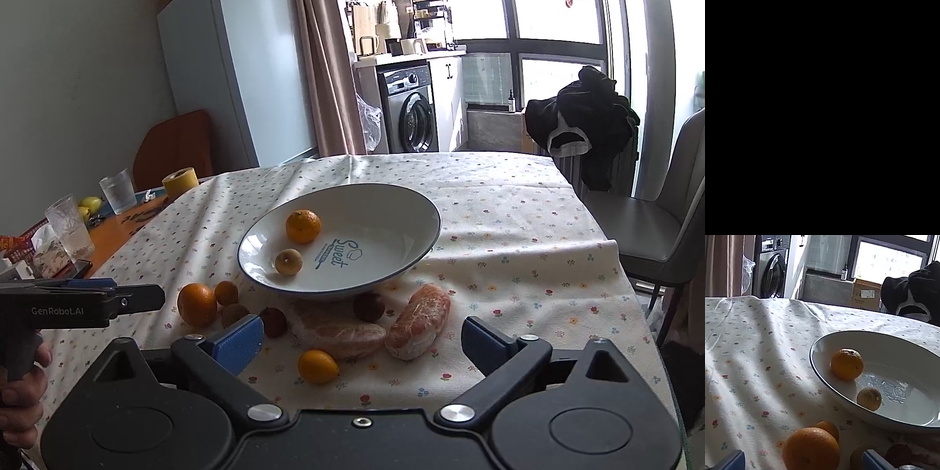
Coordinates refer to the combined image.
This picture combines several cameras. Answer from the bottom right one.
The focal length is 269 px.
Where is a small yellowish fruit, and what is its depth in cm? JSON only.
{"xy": [869, 398], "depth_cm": 26.6}
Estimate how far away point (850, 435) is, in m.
0.255
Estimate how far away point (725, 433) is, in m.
0.224
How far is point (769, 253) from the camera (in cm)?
167.0
